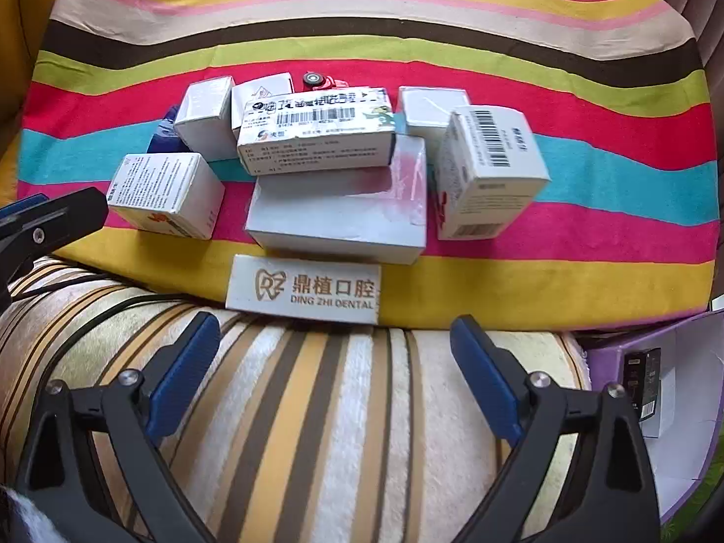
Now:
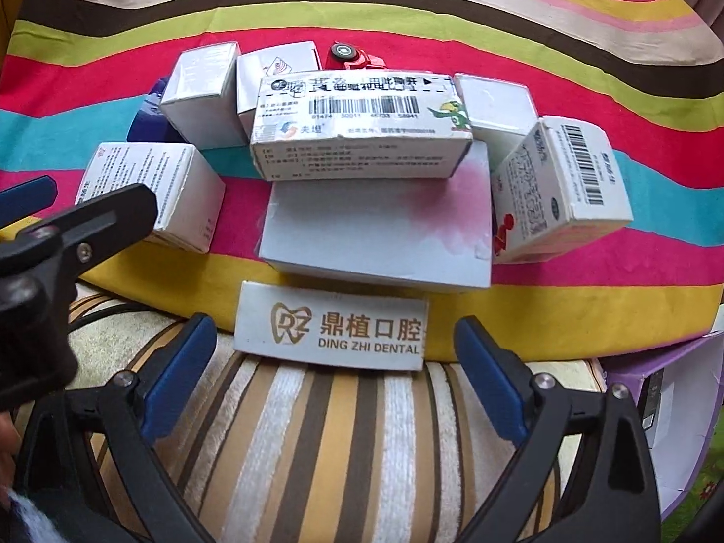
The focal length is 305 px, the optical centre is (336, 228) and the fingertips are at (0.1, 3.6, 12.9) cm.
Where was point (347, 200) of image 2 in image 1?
[310, 186]
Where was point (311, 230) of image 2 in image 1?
[283, 210]
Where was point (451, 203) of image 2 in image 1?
[391, 185]
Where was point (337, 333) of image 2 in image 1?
[306, 291]
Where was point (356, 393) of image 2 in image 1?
[323, 348]
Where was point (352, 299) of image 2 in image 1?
[318, 265]
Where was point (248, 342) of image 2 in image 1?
[237, 300]
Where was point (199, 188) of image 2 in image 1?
[203, 186]
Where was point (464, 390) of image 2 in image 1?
[422, 352]
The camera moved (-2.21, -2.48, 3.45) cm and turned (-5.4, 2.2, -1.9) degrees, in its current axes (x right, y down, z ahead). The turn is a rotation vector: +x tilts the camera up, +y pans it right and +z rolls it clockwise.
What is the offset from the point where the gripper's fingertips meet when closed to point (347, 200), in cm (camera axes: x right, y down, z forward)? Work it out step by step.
Same point in image 1: (310, 186)
Lens distortion: small
Corrected for the turn = (310, 186) rotated by (5.4, -2.2, 1.9) degrees = (300, 155)
Parallax in x = 300 - 347 = -47 px
Pixels from centre = 300 - 336 = -36 px
Depth = (focal length × move right - pixels from centre × move ahead) / parallax = (305 × (-2.21) - (-36) × 3.45) / (-47) = (-674.05 - (-124.2)) / (-47) = -549.85 / (-47) = 11.7 cm
Right of the camera = (x - centre x) × depth / focal length = (347 - 336) × 11.7 / 305 = 0.4 cm
Down from the camera = (y - centre y) × depth / focal length = (200 - 228) × 11.7 / 305 = -1.1 cm
Offset = (right, down, depth) - fingertips = (0.4, -1.1, 11.7) - (0.1, 3.6, 12.9) = (0.3, -4.7, -1.2) cm
Is that point where the fingertips would close? no
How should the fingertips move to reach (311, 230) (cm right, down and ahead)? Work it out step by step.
Same point in image 1: (283, 210)
Lens distortion: small
Corrected for the turn = (283, 210) rotated by (5.4, -2.2, 1.9) degrees = (271, 179)
Parallax in y = 179 - 230 = -51 px
Pixels from centre = 179 - 228 = -49 px
Depth = (focal length × move down - pixels from centre × move ahead) / parallax = (305 × (-2.48) - (-49) × 3.45) / (-51) = (-756.4 - (-169.05)) / (-51) = -587.35 / (-51) = 11.5 cm
Right of the camera = (x - centre x) × depth / focal length = (311 - 336) × 11.5 / 305 = -0.9 cm
Down from the camera = (y - centre y) × depth / focal length = (230 - 228) × 11.5 / 305 = 0.1 cm
Offset = (right, down, depth) - fingertips = (-0.9, 0.1, 11.5) - (0.1, 3.6, 12.9) = (-1.0, -3.5, -1.4) cm
Is that point where the fingertips would close? no
